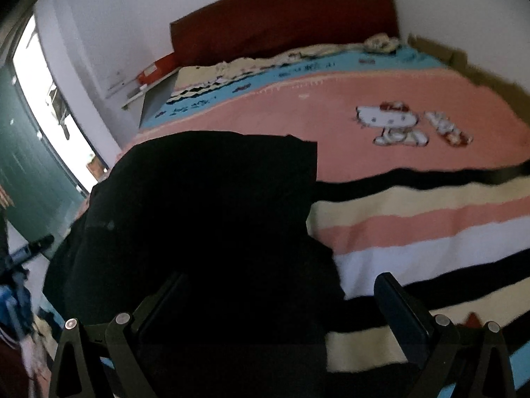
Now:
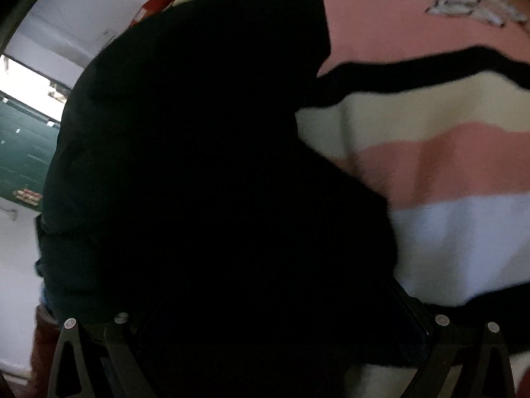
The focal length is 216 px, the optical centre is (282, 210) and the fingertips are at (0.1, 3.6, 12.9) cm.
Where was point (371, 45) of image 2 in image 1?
[332, 169]
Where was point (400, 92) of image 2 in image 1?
[342, 201]
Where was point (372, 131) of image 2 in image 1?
[326, 220]
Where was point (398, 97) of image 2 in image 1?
[341, 203]
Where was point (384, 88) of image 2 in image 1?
[334, 199]
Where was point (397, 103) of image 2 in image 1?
[340, 207]
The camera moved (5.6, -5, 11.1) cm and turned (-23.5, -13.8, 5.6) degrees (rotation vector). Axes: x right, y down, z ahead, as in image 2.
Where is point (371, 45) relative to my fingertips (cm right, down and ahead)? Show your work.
In image 1: (332, 169)
Lens distortion: too large to triangulate
Estimated depth ≈ 13.5 cm
Right of the camera ≈ 7.7 cm
Down from the camera ≈ -14.3 cm
Offset = (right, down, depth) - fingertips = (7.7, -14.3, 13.5) - (0.1, 3.6, 12.9) = (7.6, -17.9, 0.6) cm
Would the fingertips close on that exact spot? no
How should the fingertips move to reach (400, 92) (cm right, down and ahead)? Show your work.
In image 1: (342, 201)
Lens distortion: too large to triangulate
Estimated depth ≈ 11.1 cm
Right of the camera ≈ 7.7 cm
Down from the camera ≈ -7.7 cm
Offset = (right, down, depth) - fingertips = (7.7, -7.7, 11.1) - (0.1, 3.6, 12.9) = (7.6, -11.3, -1.8) cm
Would the fingertips close on that exact spot? no
